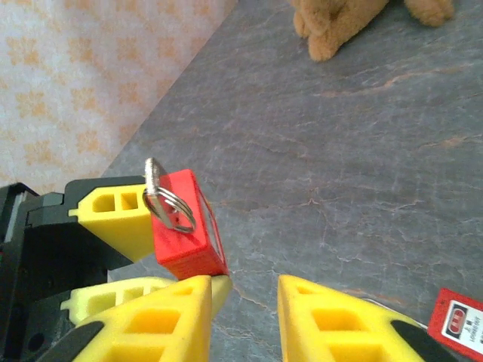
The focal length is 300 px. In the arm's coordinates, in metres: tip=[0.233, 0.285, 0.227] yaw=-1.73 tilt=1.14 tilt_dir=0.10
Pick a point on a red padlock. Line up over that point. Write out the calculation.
Red padlock: pixel (189, 249)
Going straight down, the gripper lands at: (371, 348)
Offset right in the picture ≈ -0.021 m
Offset up in the picture ≈ 0.016 m
Picture right, in the arm's axes = (cos(yaw), sin(yaw)) = (cos(-1.73), sin(-1.73)) = (-0.159, -0.987)
Picture up, in the arm's axes = (-sin(yaw), cos(yaw)) = (0.987, -0.159)
Move = offset right * picture right + offset up * picture up = -0.021 * (-0.159, -0.987) + 0.016 * (0.987, -0.159) = (0.019, 0.018) m
New position = tip + move = (0.233, 0.285) + (0.019, 0.018) = (0.252, 0.303) m
Length of the move = sqrt(0.019^2 + 0.018^2) = 0.026 m
Lined up before the move (within 0.02 m)? 0.026 >= 0.02, so no
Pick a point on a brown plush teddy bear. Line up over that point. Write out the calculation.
Brown plush teddy bear: pixel (329, 23)
Going straight down, the gripper lands at: (371, 348)
Offset right in the picture ≈ 0.049 m, ignoring height (the point only appears left of the landing spot because of the viewpoint)
Offset up in the picture ≈ 0.375 m
Picture right, in the arm's axes = (cos(yaw), sin(yaw)) = (cos(-1.73), sin(-1.73)) = (-0.159, -0.987)
Picture up, in the arm's axes = (-sin(yaw), cos(yaw)) = (0.987, -0.159)
Move = offset right * picture right + offset up * picture up = 0.049 * (-0.159, -0.987) + 0.375 * (0.987, -0.159) = (0.362, -0.108) m
New position = tip + move = (0.233, 0.285) + (0.362, -0.108) = (0.595, 0.177) m
Length of the move = sqrt(0.362^2 + (-0.108)^2) = 0.378 m
Lined up before the move (within 0.02 m)? 0.378 >= 0.02, so no
